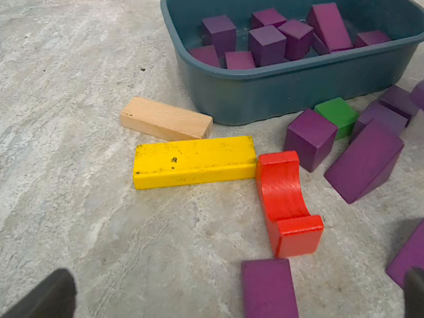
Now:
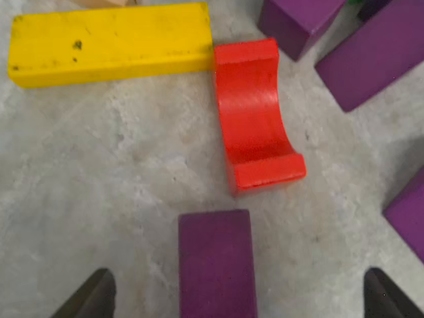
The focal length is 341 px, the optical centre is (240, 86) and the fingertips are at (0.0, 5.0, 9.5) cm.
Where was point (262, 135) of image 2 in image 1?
[292, 209]
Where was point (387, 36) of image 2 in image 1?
[366, 149]
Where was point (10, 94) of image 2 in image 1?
[127, 193]
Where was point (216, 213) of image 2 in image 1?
[265, 260]
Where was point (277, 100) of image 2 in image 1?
[300, 189]
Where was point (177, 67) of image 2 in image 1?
[234, 172]
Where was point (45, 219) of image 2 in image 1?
[148, 272]
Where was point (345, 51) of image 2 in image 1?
[342, 162]
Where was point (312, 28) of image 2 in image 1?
[318, 144]
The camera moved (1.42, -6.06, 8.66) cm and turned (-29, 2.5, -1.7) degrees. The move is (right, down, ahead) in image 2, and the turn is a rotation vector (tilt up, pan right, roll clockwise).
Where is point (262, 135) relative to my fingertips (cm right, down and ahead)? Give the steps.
In image 1: (292, 209)
Lens distortion: small, but non-square pixels can throw off triangulation
Depth: about 14.9 cm
Right of the camera = (x - centre x) * depth / focal length = (262 - 240) * 14.9 / 341 = 1.0 cm
Down from the camera = (y - centre y) * depth / focal length = (135 - 86) * 14.9 / 341 = 2.1 cm
Offset = (right, down, depth) - fingertips = (1.0, 2.1, 14.9) - (0.0, 5.0, 9.5) = (1.0, -2.9, 5.4) cm
Is that point where the fingertips would close? no
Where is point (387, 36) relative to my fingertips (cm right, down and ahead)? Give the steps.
In image 1: (366, 149)
Lens distortion: small, but non-square pixels can throw off triangulation
Depth: about 15.5 cm
Right of the camera: about 6.7 cm
Down from the camera: about -2.1 cm
Offset = (right, down, depth) - fingertips = (6.7, -2.1, 15.5) - (0.0, 5.0, 9.5) = (6.7, -7.1, 6.0) cm
Is that point where the fingertips would close? no
